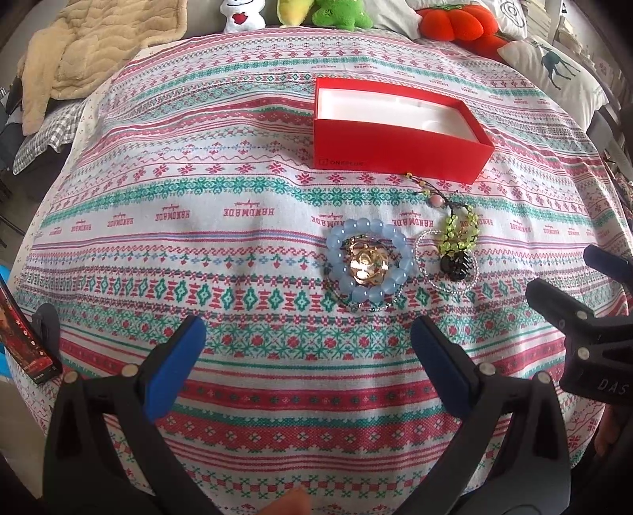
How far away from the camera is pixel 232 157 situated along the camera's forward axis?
213 mm

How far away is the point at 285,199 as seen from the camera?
0.191 metres

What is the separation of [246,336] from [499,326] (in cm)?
18.5

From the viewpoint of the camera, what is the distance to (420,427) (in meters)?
0.108

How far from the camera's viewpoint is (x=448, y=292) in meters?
0.155

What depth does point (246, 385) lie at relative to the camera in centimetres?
12.5

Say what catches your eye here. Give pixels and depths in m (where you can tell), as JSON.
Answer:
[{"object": "gold ornament", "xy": [366, 267], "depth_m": 0.172}, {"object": "open red box", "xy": [399, 147], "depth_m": 0.188}, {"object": "blue bead bracelet", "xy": [370, 295]}, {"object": "green bead string", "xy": [461, 229]}, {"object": "black bead", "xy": [456, 263], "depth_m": 0.164}]

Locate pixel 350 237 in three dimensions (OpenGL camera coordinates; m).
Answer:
(0.034, 0.009, -0.186)

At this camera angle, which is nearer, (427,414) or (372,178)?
(427,414)

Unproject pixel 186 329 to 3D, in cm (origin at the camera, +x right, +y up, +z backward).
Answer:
(-5.1, -3.4, -9.0)

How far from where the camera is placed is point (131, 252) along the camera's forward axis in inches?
6.81

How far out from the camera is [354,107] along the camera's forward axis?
210 mm

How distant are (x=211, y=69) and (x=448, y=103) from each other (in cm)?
38.5

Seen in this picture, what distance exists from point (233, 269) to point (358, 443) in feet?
0.476

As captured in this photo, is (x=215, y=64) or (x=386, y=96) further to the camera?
(x=215, y=64)

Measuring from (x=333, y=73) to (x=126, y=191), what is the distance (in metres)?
0.310

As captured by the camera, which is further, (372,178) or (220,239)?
(372,178)

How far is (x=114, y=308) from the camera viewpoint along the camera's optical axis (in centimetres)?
14.9
